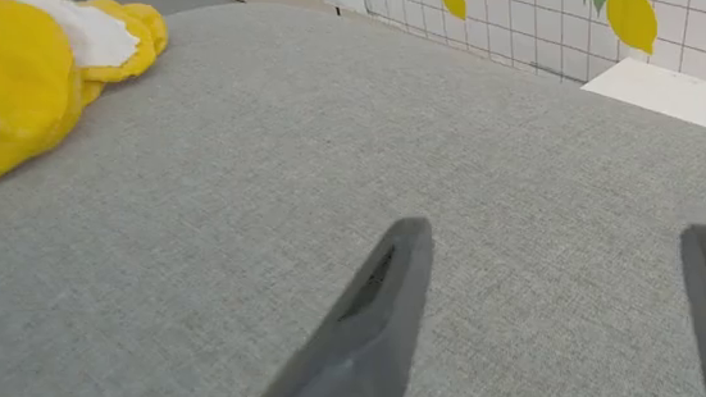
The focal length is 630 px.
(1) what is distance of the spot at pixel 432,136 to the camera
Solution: around 295mm
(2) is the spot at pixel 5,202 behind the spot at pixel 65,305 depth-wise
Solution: yes
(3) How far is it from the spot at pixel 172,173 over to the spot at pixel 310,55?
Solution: around 139mm
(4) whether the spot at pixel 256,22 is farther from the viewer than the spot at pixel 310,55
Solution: yes
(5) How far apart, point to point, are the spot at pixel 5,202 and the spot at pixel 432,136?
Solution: around 177mm
